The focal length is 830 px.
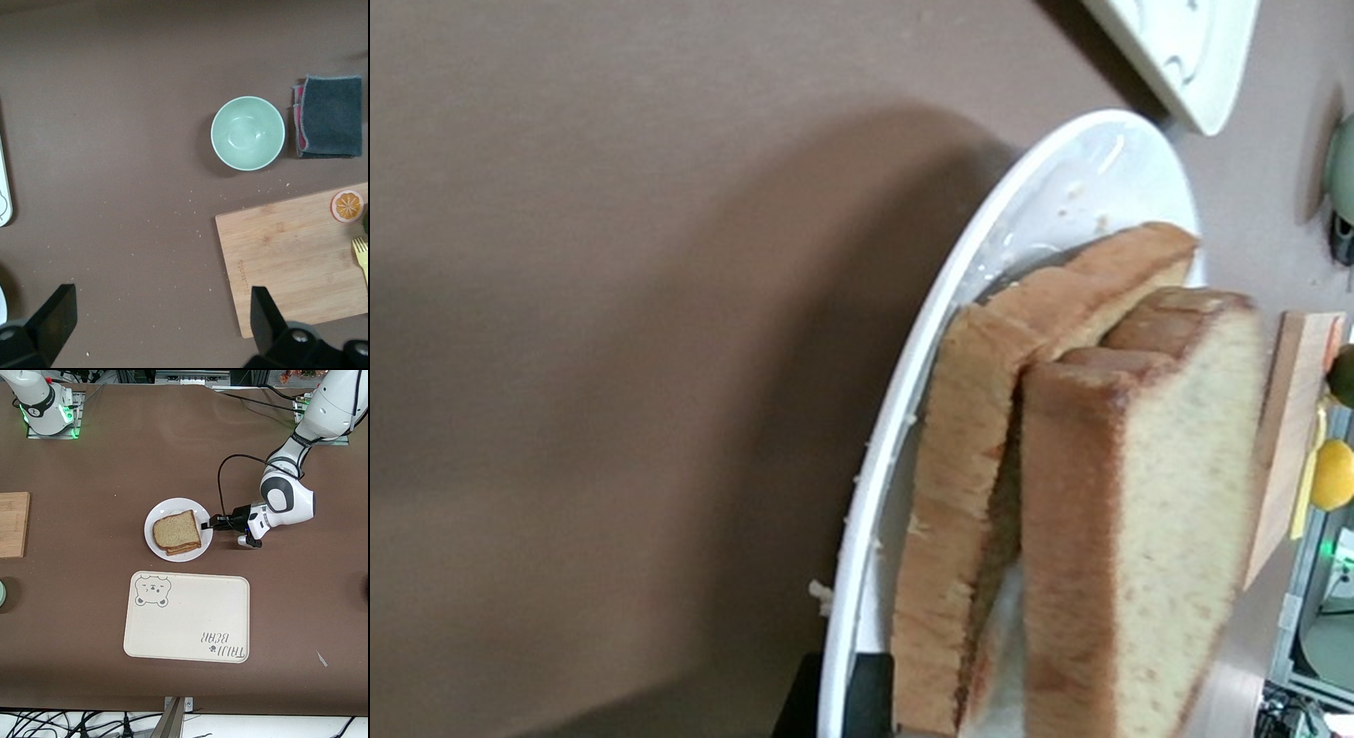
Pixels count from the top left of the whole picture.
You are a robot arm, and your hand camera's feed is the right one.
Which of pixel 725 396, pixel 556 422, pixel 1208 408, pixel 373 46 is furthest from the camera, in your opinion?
pixel 1208 408

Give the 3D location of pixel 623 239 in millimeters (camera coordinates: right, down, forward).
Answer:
(-35, -19, 122)

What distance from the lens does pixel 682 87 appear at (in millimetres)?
125

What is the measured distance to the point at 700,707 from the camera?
15.5 centimetres

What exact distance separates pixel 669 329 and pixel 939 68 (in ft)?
0.292

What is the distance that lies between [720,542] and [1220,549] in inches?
5.82

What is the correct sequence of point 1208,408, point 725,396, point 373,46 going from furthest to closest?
point 1208,408, point 725,396, point 373,46

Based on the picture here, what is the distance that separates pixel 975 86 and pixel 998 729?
147 millimetres

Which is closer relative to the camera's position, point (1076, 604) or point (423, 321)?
point (423, 321)

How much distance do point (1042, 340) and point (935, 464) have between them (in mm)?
31

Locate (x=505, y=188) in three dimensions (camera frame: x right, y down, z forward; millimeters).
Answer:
(-45, -23, 106)

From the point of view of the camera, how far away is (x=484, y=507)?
0.112 m

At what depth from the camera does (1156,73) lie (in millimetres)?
262

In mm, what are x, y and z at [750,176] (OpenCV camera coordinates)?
(-19, -32, 141)

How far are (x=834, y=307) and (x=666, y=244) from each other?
4.5cm

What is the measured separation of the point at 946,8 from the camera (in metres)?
0.178

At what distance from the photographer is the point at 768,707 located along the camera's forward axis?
17.3 centimetres

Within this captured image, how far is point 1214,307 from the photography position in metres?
0.193

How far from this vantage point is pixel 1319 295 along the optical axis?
805 mm

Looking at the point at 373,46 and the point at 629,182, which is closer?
the point at 373,46

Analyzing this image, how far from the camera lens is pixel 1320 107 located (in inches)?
23.38

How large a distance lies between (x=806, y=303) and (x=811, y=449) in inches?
1.18

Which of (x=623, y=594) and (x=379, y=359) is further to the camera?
(x=623, y=594)
